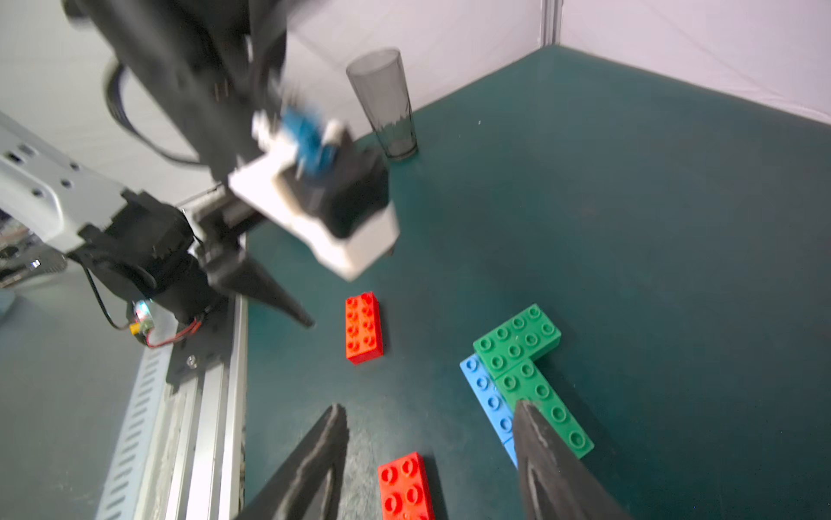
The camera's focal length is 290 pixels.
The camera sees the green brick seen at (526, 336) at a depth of 24.4 cm.
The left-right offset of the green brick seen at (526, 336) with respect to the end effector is 8.9 cm to the right.
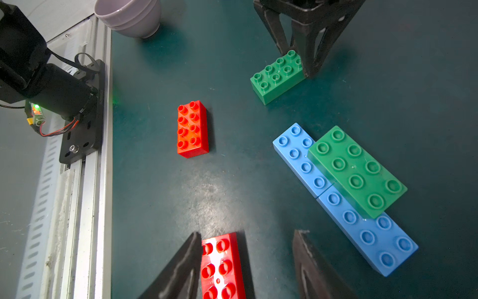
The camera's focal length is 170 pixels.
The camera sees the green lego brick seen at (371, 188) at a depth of 12.6 cm.
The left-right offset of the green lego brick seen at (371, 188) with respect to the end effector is 9.7 cm to the right.
